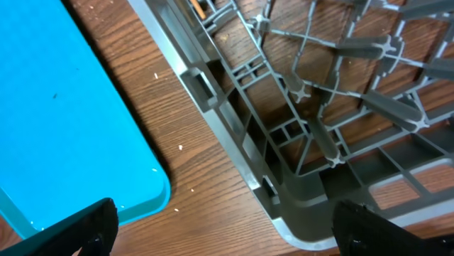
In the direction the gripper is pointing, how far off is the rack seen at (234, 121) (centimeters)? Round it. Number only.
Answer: 9
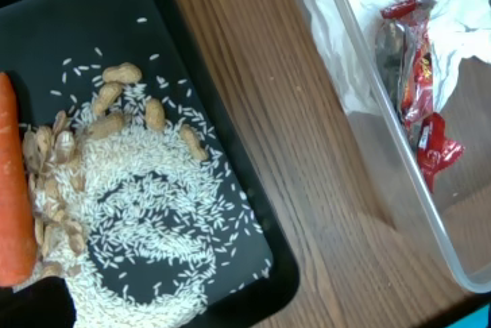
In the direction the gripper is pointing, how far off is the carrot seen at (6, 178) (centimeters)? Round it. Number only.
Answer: 16
